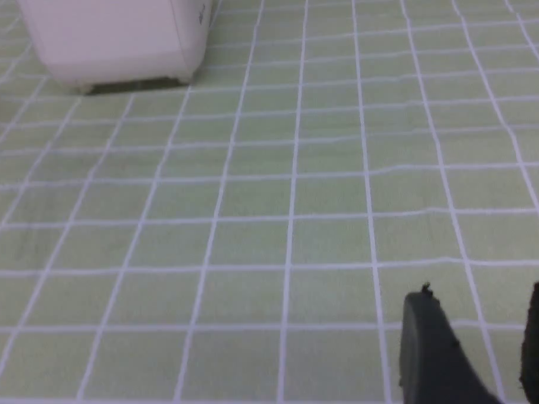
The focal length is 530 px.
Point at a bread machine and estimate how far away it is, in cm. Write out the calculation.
Position in the image: (113, 32)
Endpoints: (30, 36), (208, 36)
Apparent size = 208 − 30 = 178 px
True size ≈ 13.7 cm
Distance = focal length × true size ÷ apparent size = 530 × 13.7 ÷ 178 = 40.8 cm
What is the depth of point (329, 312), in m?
0.275
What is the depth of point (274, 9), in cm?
56.9
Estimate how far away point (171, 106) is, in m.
0.448
